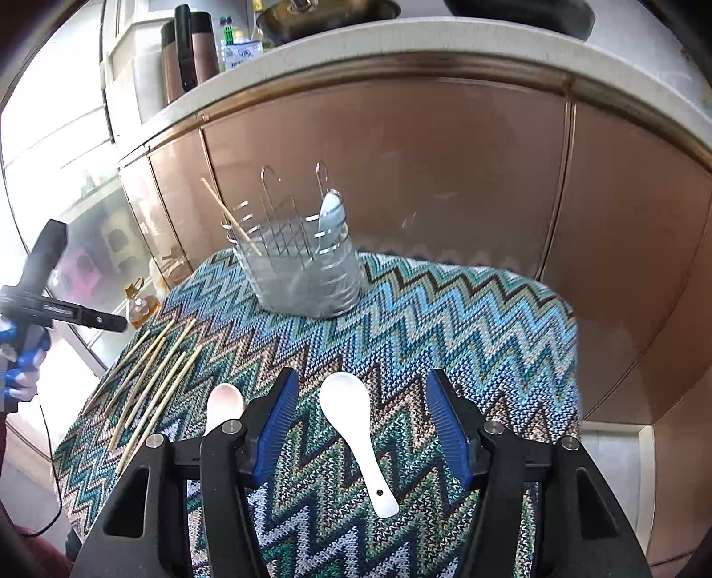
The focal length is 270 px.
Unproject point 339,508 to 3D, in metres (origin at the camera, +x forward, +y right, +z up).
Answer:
(0.167, -0.018, -0.158)

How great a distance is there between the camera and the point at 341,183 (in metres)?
0.36

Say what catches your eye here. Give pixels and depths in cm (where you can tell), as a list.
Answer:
- zigzag-patterned cloth (445, 320): 29.0 cm
- wire utensil caddy (298, 262)
- dark pan (324, 14)
- pale countertop (356, 48)
- small bottle (228, 33)

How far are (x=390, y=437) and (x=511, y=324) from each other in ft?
0.58

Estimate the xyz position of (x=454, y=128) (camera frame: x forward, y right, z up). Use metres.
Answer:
(0.256, 0.105, 0.200)

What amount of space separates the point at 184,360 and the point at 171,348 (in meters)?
0.04

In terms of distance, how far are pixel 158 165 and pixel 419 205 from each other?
61.1cm

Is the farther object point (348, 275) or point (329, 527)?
point (348, 275)

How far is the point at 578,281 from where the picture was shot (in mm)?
309

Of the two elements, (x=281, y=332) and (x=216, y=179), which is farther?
(x=216, y=179)

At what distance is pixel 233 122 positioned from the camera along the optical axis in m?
0.34

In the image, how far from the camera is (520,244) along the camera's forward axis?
0.32m

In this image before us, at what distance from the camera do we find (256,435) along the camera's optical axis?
7.1 cm

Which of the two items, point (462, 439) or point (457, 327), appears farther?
point (457, 327)

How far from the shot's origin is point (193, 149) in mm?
398

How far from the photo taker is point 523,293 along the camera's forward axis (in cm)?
30.0

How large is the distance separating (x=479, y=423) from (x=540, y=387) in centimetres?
19.1

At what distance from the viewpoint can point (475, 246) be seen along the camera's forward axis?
1.152 feet
